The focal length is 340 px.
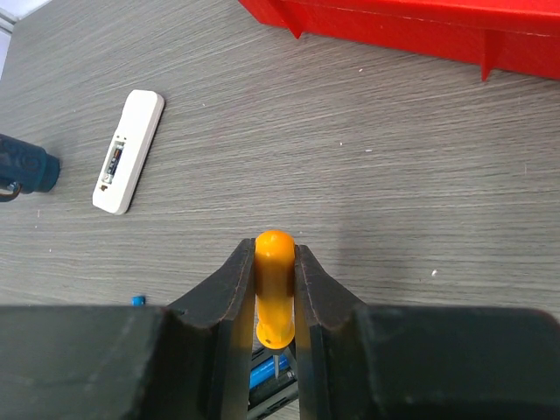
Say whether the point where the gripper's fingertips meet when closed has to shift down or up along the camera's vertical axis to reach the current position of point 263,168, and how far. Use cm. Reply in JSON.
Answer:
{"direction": "up", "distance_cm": 5.1}

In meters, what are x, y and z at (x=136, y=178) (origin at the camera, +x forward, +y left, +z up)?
(0.349, 0.148, 0.032)

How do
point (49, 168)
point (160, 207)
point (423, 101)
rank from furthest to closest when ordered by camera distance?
point (49, 168) → point (160, 207) → point (423, 101)

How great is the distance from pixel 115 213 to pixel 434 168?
0.966 ft

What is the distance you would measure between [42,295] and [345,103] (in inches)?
16.01

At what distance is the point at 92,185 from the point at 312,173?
28.2 cm

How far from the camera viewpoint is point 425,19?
162 mm

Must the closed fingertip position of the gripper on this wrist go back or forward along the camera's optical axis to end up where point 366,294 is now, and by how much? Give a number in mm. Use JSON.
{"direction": "forward", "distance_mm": 69}

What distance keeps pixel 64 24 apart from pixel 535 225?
652mm

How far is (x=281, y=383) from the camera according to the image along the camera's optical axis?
22.8cm

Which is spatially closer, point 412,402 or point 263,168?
point 412,402

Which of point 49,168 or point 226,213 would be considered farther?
point 49,168

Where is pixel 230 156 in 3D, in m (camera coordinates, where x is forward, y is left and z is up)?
(0.298, 0.044, 0.046)

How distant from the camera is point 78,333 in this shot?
0.032m

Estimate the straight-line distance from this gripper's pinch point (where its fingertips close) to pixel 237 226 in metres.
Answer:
0.135

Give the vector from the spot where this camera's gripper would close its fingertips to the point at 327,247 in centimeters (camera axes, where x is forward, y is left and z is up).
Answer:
(8.8, -3.5, -0.8)

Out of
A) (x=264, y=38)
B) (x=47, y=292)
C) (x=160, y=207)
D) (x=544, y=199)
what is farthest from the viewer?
(x=47, y=292)

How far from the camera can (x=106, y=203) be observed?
1.132ft

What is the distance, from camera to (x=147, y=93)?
351 mm

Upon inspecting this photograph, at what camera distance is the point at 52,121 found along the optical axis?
478 millimetres

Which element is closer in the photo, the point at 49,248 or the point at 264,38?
the point at 264,38

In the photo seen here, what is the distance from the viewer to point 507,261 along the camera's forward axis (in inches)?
7.24

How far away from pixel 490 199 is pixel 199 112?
255 mm

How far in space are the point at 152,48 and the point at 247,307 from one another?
1.300ft

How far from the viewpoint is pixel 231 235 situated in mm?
281

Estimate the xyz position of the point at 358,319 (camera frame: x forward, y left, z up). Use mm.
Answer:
(36, -8, -12)

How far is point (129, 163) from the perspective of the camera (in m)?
0.342
